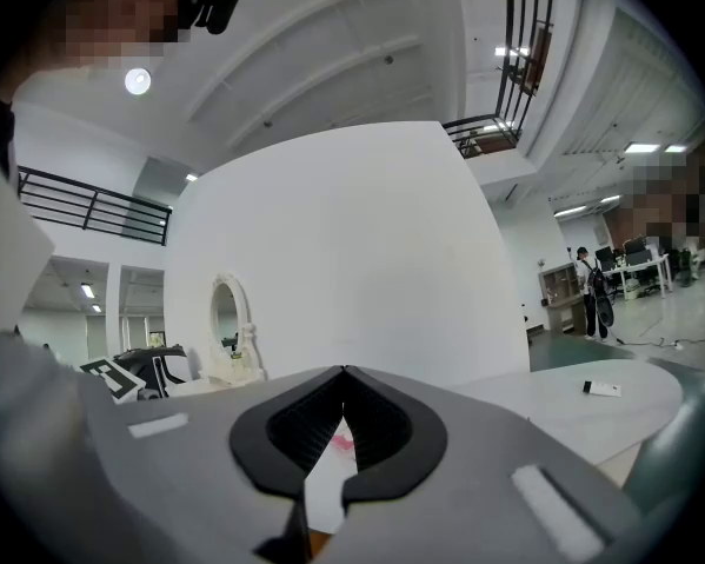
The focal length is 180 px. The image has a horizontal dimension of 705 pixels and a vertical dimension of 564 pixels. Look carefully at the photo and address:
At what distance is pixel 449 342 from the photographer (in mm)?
660

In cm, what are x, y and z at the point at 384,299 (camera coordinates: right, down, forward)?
(14.1, 7.8, 77.8)

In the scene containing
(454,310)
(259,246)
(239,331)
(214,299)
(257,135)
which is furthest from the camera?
(257,135)

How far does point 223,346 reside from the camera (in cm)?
122.6

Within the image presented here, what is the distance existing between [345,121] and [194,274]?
536.6 cm

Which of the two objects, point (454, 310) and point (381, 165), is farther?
point (381, 165)

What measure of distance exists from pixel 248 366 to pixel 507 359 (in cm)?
136.3

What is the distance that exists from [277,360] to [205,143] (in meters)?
6.04

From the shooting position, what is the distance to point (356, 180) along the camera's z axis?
35.07 inches

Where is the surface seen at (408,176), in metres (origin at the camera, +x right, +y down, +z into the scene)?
(0.280, -0.522, 0.786)

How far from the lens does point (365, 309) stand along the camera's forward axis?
0.81 metres

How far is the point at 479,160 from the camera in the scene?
1937 millimetres

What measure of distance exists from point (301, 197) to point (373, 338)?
2.995 ft

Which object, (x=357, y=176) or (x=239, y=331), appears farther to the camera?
(x=239, y=331)

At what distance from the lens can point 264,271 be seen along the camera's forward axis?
3.539ft

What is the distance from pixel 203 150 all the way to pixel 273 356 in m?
5.95

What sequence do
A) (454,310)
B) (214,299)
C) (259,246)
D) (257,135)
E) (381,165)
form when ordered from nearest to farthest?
(454,310) < (381,165) < (259,246) < (214,299) < (257,135)

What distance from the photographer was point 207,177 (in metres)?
1.73

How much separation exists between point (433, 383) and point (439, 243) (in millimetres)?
597

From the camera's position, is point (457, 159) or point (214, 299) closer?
point (457, 159)

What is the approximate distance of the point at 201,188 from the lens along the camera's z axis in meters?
1.75

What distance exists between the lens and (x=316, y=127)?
162.34 inches

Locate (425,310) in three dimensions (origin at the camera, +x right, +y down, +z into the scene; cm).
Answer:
(30.4, 11.7, 71.0)
